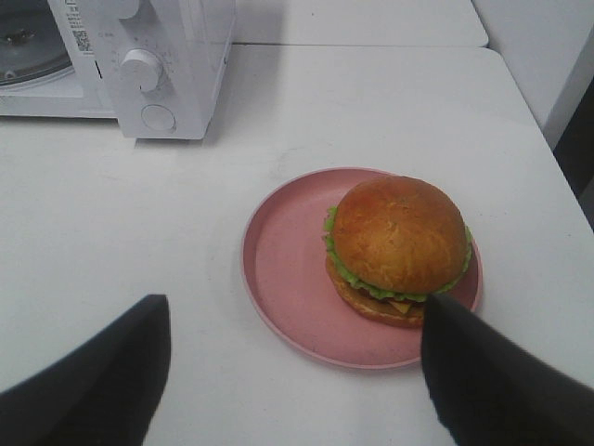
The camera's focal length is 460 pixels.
In terms of actual size, which is smaller: the burger at pixel (399,246) or the round button at pixel (158,118)?

The round button

If the robot picked up the burger at pixel (399,246), would it need to carry it left or right to reach the microwave at pixel (139,62)?

Left

Is it left or right that the round button at pixel (158,118) needs to move in order to be horizontally centred in the image?

Right

Determine if the pink plate at pixel (295,299) sits right or left of the microwave at pixel (139,62) in the picture.

Right

